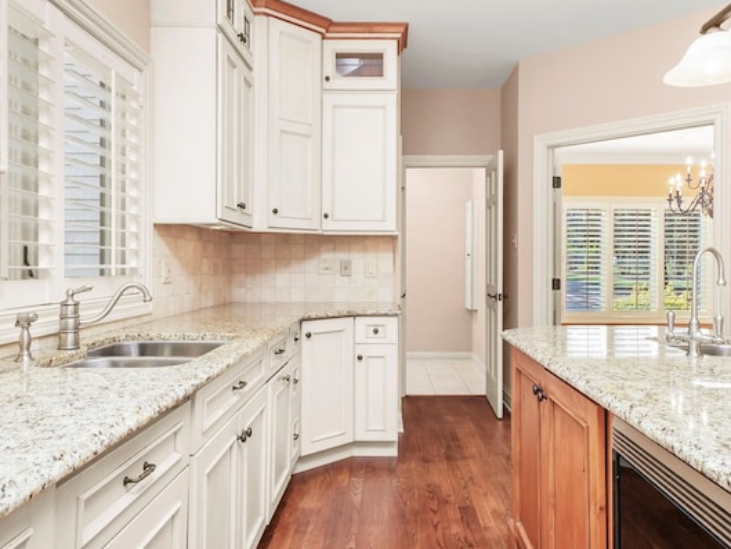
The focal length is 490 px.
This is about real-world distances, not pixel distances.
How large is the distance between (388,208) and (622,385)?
211 cm

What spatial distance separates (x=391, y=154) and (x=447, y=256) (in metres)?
3.01

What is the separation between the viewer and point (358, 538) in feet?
6.79

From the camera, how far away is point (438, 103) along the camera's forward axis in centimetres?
413

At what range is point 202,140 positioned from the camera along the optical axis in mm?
2257

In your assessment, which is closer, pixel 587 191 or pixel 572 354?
pixel 572 354

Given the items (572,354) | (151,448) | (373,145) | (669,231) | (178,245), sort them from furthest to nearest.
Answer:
(669,231) > (373,145) > (178,245) > (572,354) > (151,448)

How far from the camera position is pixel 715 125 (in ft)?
9.00

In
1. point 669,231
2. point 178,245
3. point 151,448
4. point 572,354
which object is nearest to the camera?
point 151,448

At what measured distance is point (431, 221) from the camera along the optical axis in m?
5.89

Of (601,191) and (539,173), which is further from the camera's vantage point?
(601,191)

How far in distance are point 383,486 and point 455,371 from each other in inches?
112

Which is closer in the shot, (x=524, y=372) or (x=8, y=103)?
(x=8, y=103)

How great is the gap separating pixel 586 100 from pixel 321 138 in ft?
6.03

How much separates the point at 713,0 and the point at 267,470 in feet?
11.1

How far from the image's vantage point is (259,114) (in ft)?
9.16

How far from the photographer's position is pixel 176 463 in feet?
3.84

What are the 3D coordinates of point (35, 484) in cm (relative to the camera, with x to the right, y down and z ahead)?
(-42, 27, 65)

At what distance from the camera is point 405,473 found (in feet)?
8.83

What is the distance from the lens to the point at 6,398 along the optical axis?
102cm

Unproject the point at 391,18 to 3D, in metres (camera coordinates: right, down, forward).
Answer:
(0.16, -1.57, 2.96)

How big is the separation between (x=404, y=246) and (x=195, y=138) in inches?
84.6

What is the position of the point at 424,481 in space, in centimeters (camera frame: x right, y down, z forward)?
(32, 110, 259)
